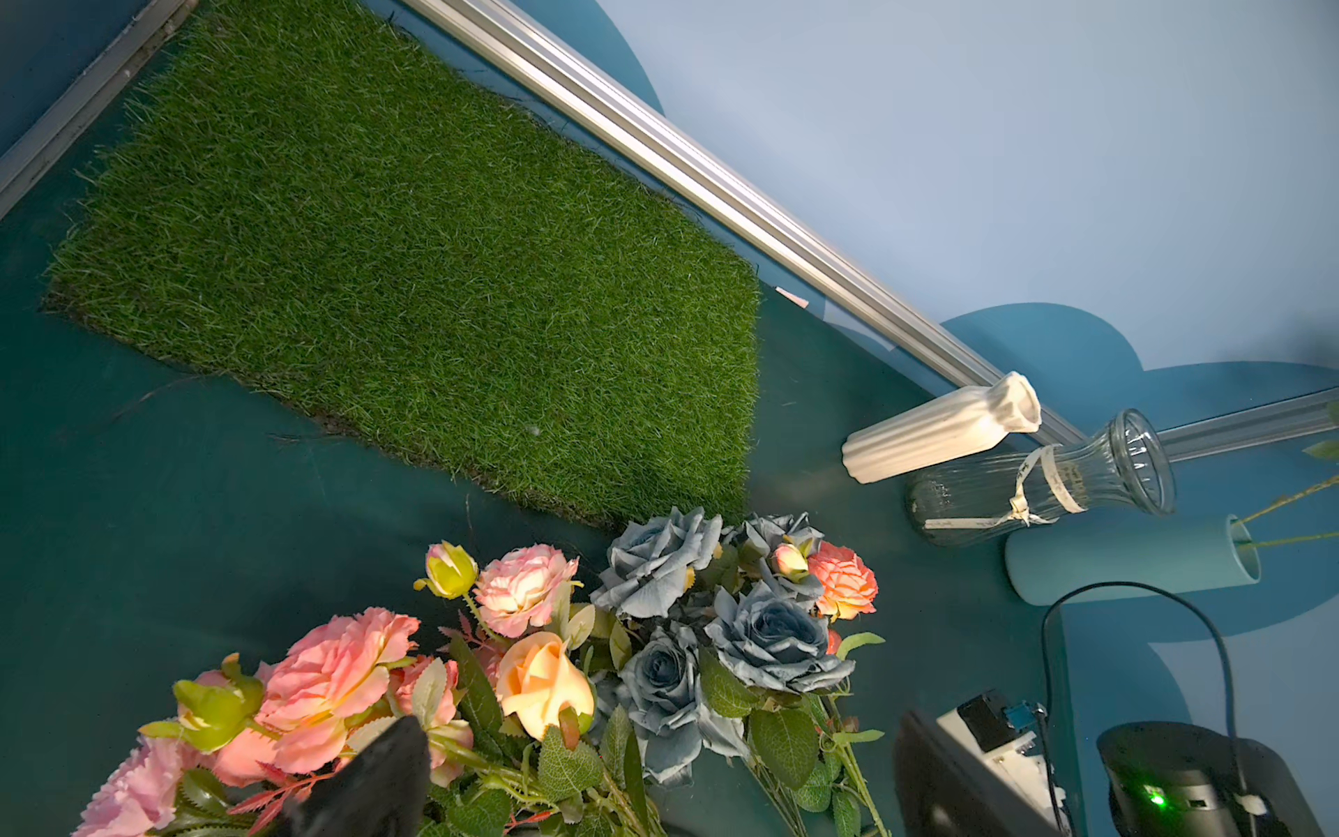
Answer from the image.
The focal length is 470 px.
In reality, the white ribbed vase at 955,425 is 5.5 centimeters wide.
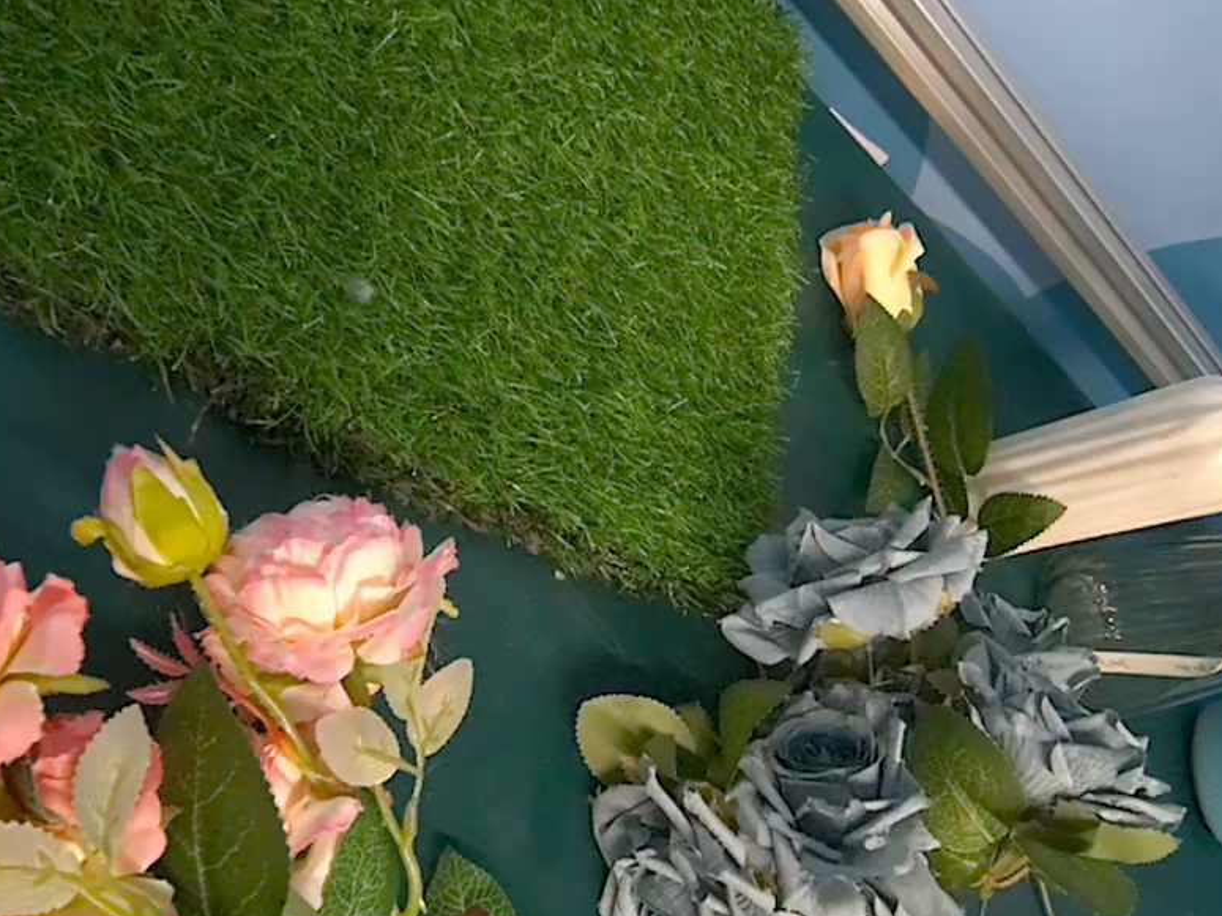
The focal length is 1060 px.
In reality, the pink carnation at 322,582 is 5.2 centimeters wide.
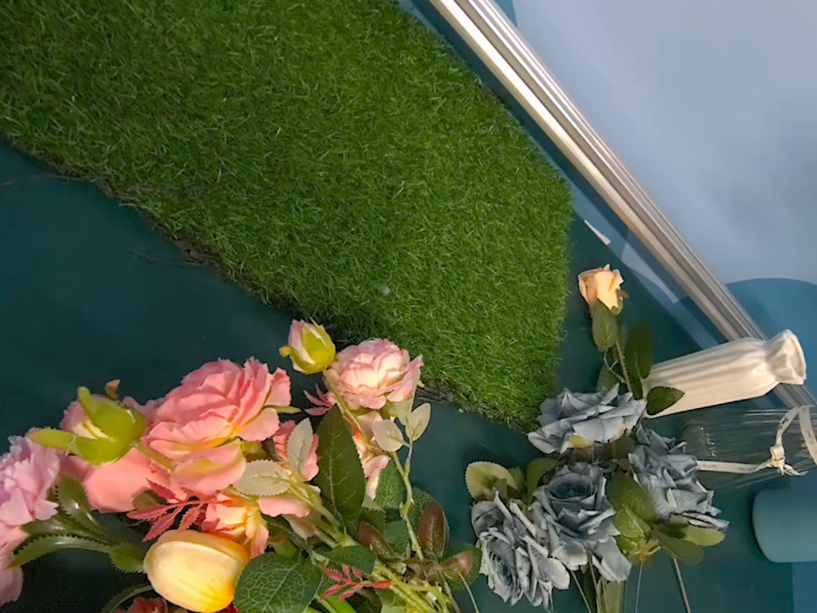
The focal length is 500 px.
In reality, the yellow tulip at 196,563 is 4.0 centimeters wide.
